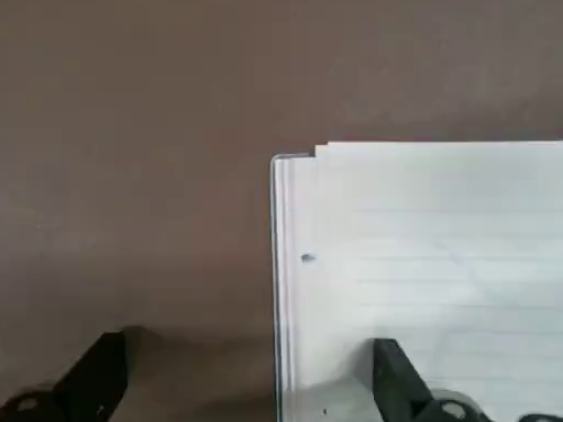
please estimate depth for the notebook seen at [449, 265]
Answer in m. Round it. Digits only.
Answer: 0.14
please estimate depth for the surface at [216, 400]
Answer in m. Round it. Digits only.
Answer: 0.15
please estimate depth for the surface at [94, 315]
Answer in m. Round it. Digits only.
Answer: 0.15
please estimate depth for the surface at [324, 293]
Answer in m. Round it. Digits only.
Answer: 0.14
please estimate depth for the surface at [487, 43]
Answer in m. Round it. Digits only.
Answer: 0.15
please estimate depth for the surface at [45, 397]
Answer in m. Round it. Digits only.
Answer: 0.10
